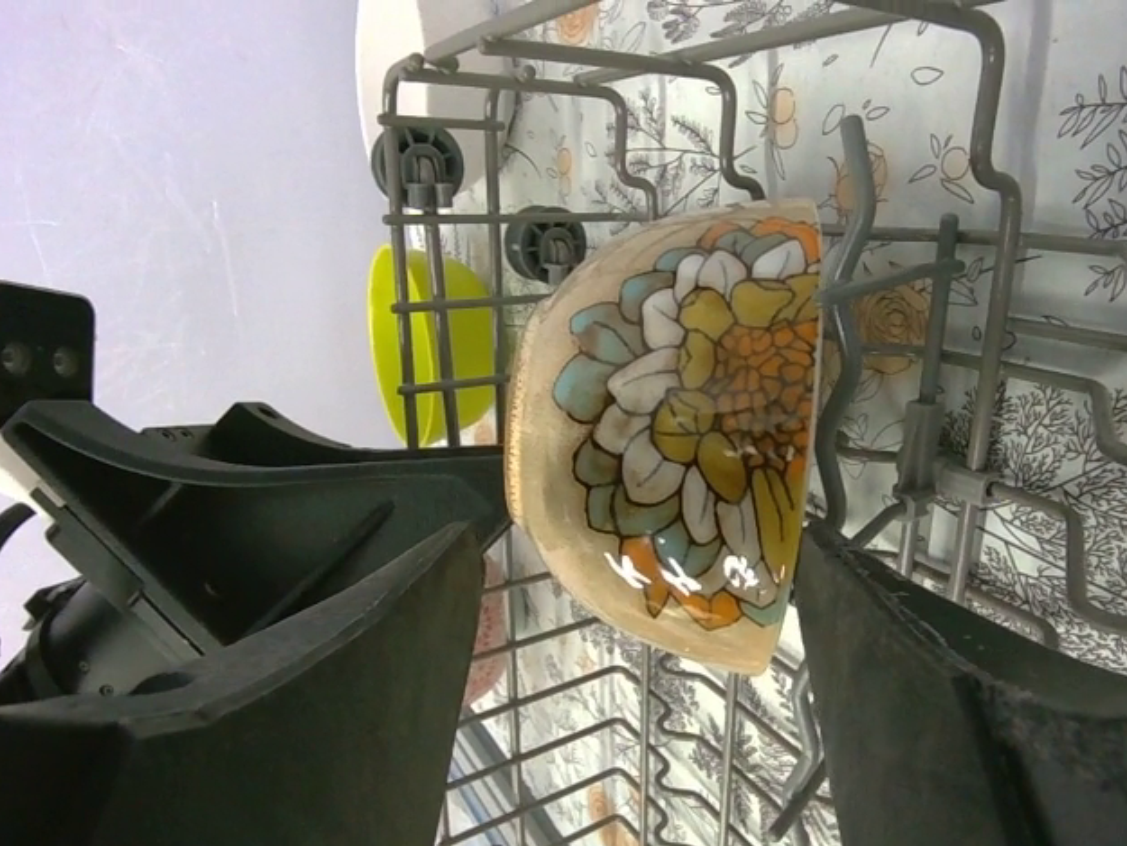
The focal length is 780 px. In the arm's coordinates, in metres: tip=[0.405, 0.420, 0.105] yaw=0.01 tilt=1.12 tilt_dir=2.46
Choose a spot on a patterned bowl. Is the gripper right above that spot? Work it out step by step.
Patterned bowl: at (668, 370)
Going straight down, the gripper lands at: (636, 537)
Error right in the picture ≈ 0.000 m
Error up in the picture ≈ 0.031 m
Picture right, in the arm's axes = (cos(yaw), sin(yaw)) = (cos(0.01), sin(0.01)) = (1.000, 0.010)
Picture up, in the arm's axes = (-sin(yaw), cos(yaw)) = (-0.010, 1.000)
Move = error right · picture right + error up · picture up = 0.000 · (1.000, 0.010) + 0.031 · (-0.010, 1.000) = (0.000, 0.031) m
New position = tip + move = (0.405, 0.420) + (0.000, 0.031) = (0.405, 0.451) m
Length of the move = √(0.000² + 0.031²) = 0.031 m
Lined up (within 0.02 m)? 0.031 ≥ 0.02, so no
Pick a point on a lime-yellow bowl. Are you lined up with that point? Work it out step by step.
Lime-yellow bowl: at (471, 334)
Going straight down, the gripper lands at: (636, 537)
Error right in the picture ≈ -0.266 m
Error up in the picture ≈ 0.008 m
Picture right, in the arm's axes = (cos(yaw), sin(yaw)) = (cos(0.01), sin(0.01)) = (1.000, 0.010)
Picture up, in the arm's axes = (-sin(yaw), cos(yaw)) = (-0.010, 1.000)
Move = error right · picture right + error up · picture up = -0.266 · (1.000, 0.010) + 0.008 · (-0.010, 1.000) = (-0.266, 0.005) m
New position = tip + move = (0.405, 0.420) + (-0.266, 0.005) = (0.139, 0.425) m
Length of the move = √((-0.266)² + 0.005²) = 0.266 m
Lined up (within 0.02 m)? 0.266 ≥ 0.02, so no
